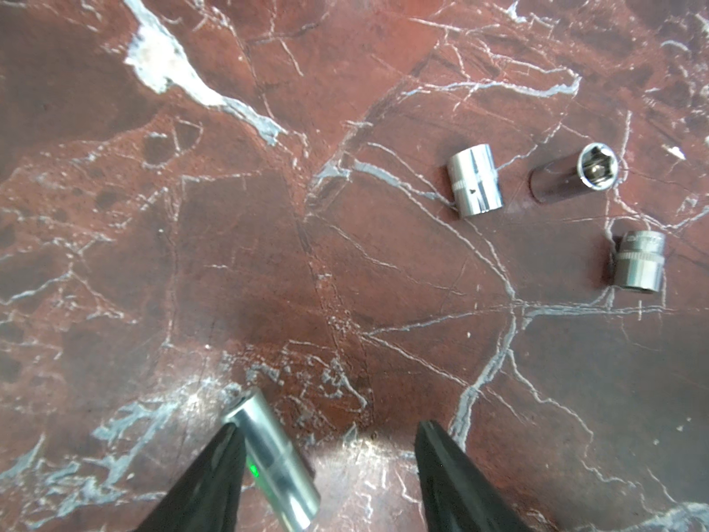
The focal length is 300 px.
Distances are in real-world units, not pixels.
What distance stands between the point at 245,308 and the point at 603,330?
0.125m

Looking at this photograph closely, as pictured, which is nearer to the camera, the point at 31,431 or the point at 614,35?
the point at 31,431

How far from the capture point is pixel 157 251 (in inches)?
3.86

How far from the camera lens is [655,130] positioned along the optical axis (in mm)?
117

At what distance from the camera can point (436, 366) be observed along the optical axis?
105 mm

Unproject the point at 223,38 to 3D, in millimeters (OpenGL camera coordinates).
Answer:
(-48, 77, -104)

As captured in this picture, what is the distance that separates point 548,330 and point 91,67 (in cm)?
18.4

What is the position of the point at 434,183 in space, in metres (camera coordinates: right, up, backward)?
(0.028, 0.028, -0.109)

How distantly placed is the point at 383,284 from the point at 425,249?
1.9 centimetres

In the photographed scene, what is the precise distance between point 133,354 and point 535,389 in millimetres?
138

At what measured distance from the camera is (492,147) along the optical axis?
0.112m

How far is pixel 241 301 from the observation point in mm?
100

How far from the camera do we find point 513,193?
4.39 inches

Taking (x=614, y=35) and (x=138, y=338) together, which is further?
(x=614, y=35)

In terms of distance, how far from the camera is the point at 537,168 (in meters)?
0.113

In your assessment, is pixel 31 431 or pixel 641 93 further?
pixel 641 93

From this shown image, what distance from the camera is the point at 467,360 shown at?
106mm
